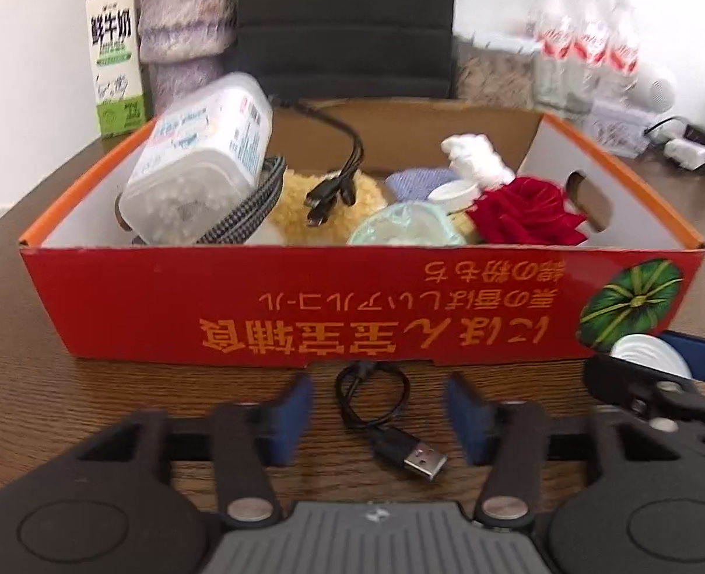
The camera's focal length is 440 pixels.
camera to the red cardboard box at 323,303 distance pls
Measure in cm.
16.9 cm
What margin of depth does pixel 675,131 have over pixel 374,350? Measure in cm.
36.7 cm
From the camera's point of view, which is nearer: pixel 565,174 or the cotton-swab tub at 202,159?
the cotton-swab tub at 202,159
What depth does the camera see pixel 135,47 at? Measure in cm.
45.9 cm
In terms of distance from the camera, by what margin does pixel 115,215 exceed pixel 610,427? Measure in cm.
15.4 cm
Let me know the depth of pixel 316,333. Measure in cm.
18.0 cm
